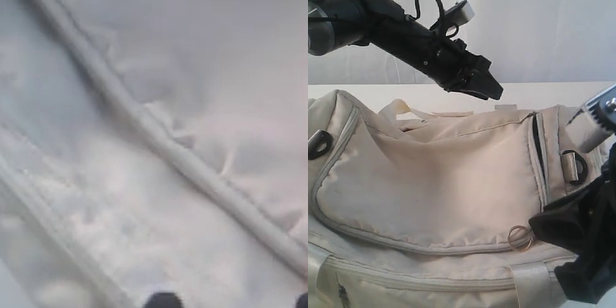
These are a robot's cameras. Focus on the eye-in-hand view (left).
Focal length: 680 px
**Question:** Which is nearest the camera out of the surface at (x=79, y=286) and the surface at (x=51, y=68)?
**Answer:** the surface at (x=79, y=286)

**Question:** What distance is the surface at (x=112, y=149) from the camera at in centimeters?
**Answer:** around 27.9 centimetres

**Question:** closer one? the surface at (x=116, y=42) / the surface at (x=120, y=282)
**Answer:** the surface at (x=120, y=282)

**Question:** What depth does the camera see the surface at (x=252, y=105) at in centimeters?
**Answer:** around 29.4 centimetres

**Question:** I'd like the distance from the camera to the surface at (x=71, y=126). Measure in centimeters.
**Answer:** around 28.2 centimetres

